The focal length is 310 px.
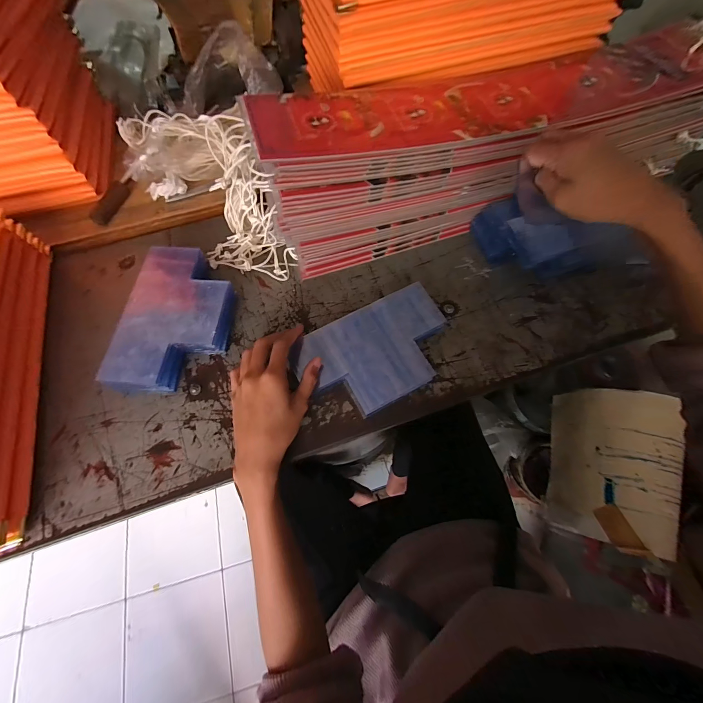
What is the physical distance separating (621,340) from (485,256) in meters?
0.178

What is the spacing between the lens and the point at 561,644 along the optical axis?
250mm

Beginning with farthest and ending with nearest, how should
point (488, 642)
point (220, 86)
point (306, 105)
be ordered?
1. point (220, 86)
2. point (306, 105)
3. point (488, 642)

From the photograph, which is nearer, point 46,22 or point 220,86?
point 46,22

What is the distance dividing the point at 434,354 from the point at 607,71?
39.4cm

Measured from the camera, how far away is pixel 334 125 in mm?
309

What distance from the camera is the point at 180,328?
0.336 meters

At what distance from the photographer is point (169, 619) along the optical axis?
3.178ft

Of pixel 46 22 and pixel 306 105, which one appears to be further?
pixel 46 22

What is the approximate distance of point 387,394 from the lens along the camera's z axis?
0.321m

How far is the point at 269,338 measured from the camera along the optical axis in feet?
1.065

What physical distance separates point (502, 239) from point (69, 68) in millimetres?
612

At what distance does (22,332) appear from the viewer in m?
0.338

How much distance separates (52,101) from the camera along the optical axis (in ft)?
1.235

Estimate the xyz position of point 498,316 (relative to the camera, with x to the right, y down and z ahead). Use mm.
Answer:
(173, -42, 369)

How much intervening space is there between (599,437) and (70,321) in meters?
0.974

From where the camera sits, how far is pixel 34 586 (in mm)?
1005

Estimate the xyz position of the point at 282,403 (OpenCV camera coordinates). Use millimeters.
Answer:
(-63, 48, 287)

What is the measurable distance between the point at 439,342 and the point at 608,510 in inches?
23.72

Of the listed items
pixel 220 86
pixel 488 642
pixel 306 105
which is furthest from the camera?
pixel 220 86

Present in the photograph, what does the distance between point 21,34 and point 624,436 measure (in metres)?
1.119

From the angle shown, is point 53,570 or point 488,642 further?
point 53,570

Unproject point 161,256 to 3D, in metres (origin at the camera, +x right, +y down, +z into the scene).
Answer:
(-0.229, -0.115, 0.378)
